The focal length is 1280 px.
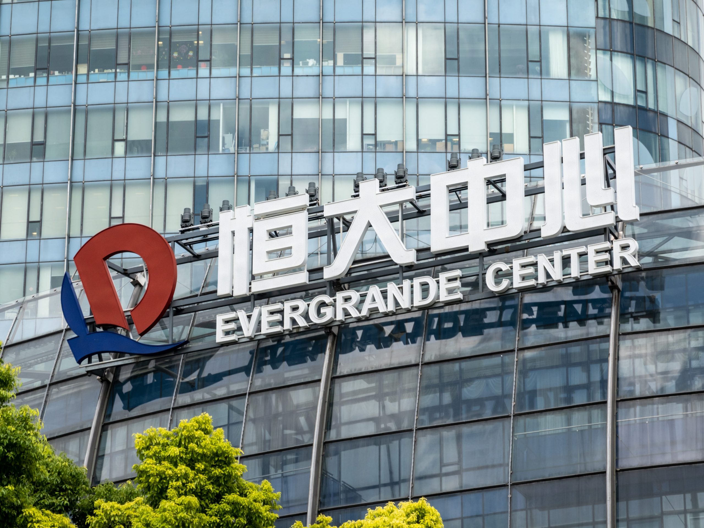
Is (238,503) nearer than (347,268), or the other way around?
(238,503)

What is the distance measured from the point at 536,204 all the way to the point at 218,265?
12.3m

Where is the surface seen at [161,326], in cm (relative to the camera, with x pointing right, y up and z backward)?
(-736, -241, -4959)

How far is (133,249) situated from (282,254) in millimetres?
10396

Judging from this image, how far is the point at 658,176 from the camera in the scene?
46.6 metres

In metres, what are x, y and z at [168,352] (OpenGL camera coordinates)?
(-6.71, -3.23, -47.00)

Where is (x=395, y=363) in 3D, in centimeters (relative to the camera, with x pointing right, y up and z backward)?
(148, -339, -4388)

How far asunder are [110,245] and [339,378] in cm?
1108

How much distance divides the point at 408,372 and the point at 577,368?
227 inches

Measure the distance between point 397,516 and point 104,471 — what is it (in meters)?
15.1

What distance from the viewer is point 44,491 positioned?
39.2 m

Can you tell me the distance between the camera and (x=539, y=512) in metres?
39.7

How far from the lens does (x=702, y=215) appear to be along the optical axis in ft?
143

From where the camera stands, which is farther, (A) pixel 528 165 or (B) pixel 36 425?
(A) pixel 528 165

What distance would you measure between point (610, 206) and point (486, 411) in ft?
26.6

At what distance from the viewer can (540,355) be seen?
42000 mm

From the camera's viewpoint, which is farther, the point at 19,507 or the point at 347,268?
the point at 347,268

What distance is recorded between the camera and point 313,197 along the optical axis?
169 ft

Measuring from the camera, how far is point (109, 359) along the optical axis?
48.9 m

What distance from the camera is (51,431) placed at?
160 ft

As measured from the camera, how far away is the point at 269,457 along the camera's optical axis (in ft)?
143
